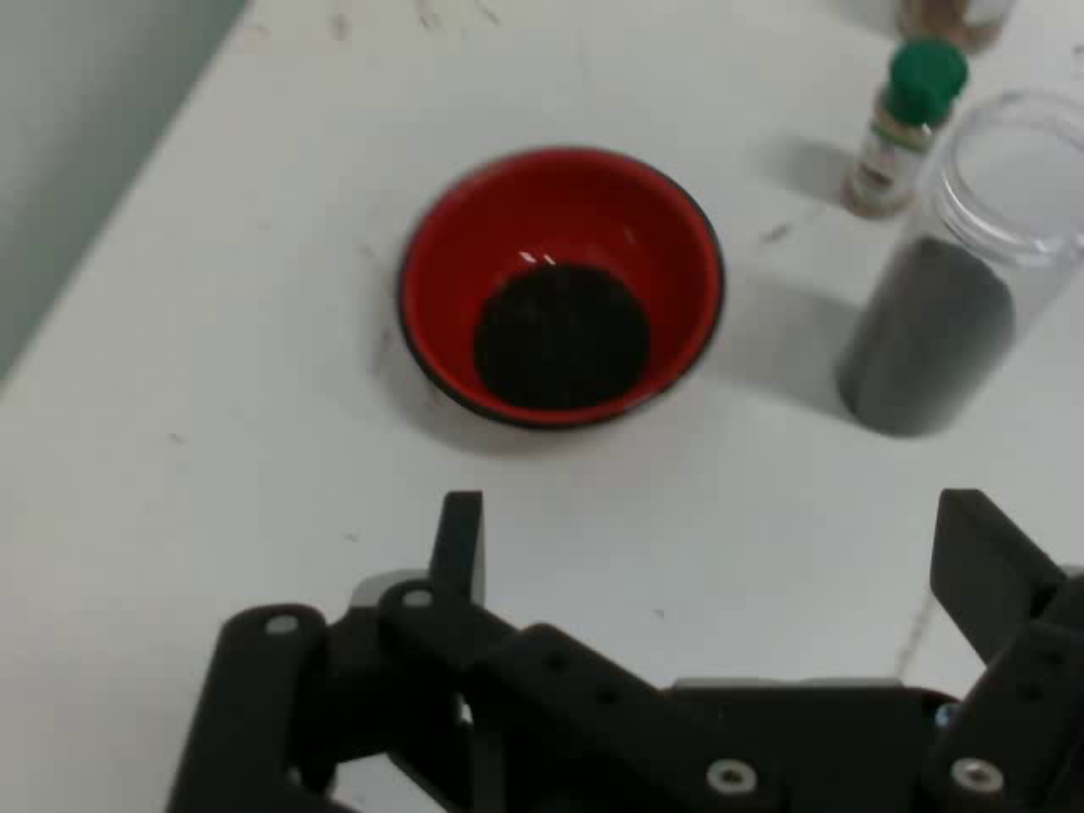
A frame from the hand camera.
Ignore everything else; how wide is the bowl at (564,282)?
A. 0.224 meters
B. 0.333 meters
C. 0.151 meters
C
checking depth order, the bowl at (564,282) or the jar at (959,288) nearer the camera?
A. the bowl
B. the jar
B
